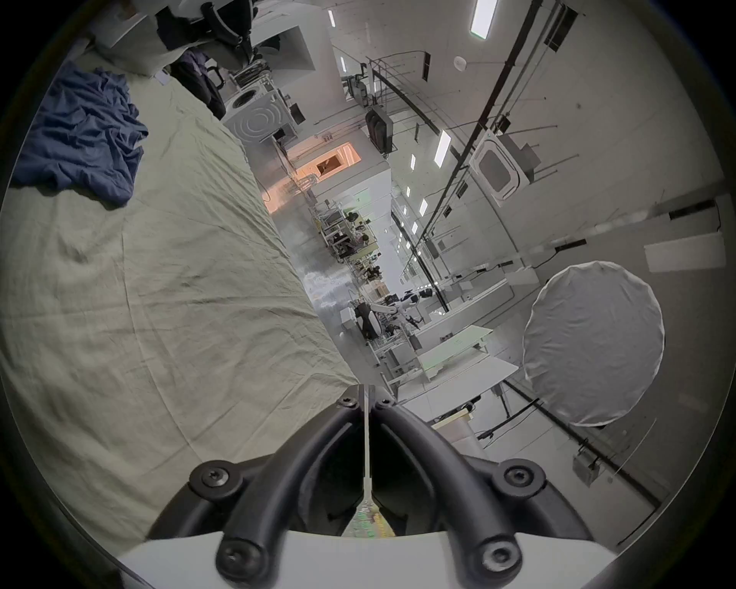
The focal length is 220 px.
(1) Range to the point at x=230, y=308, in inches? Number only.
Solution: 16.9
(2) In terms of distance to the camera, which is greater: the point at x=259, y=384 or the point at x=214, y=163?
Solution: point at x=214, y=163
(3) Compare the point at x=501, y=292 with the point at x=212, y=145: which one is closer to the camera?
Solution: point at x=212, y=145
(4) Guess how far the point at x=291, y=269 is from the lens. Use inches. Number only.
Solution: 38.6
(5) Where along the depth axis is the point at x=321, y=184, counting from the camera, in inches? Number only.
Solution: 237.3
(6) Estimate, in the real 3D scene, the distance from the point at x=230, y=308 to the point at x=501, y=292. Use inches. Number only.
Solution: 241.8
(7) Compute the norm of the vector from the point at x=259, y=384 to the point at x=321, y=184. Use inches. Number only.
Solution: 266.5
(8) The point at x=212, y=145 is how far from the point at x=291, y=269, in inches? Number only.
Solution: 25.7
